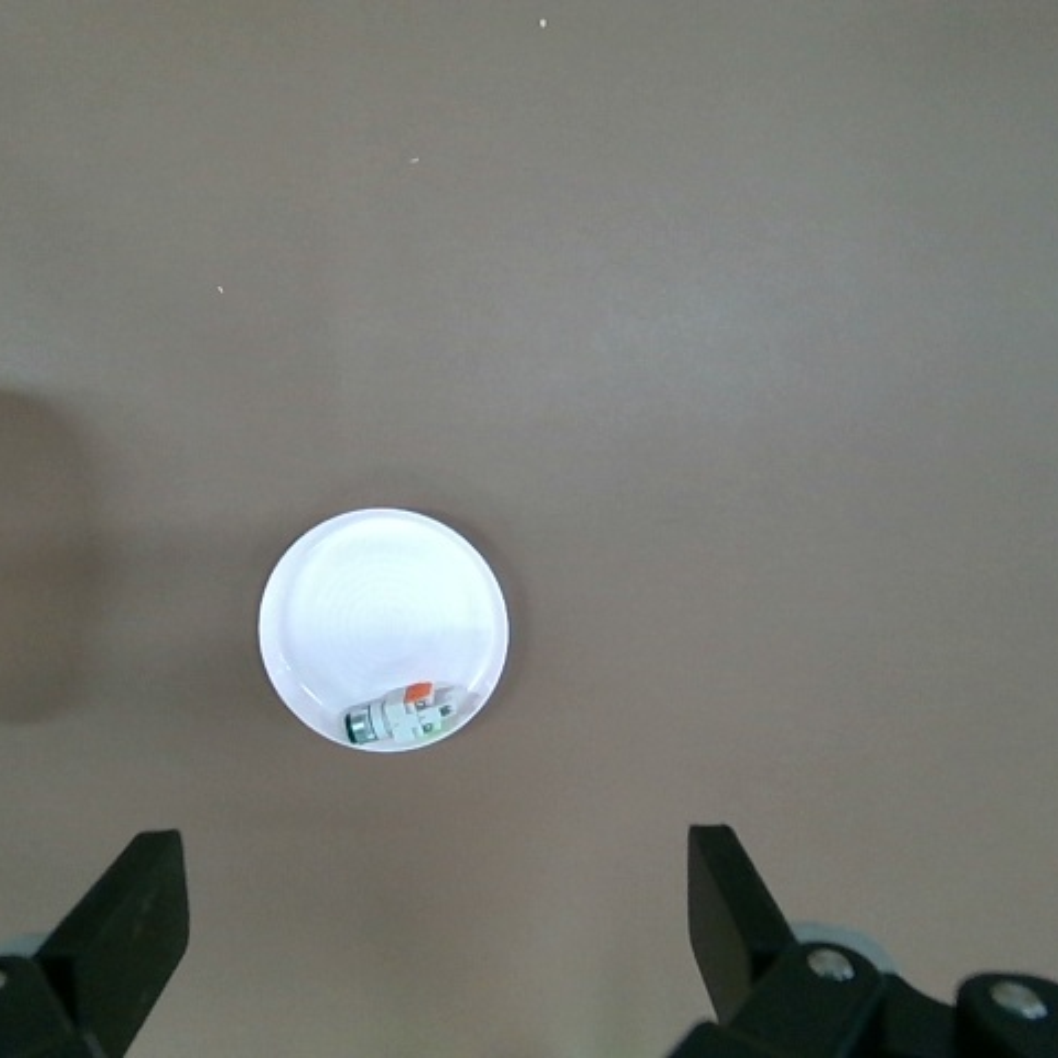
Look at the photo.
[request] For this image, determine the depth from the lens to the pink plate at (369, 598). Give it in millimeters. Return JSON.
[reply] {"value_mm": 639}
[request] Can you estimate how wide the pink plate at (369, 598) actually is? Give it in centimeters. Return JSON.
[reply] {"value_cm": 18.6}
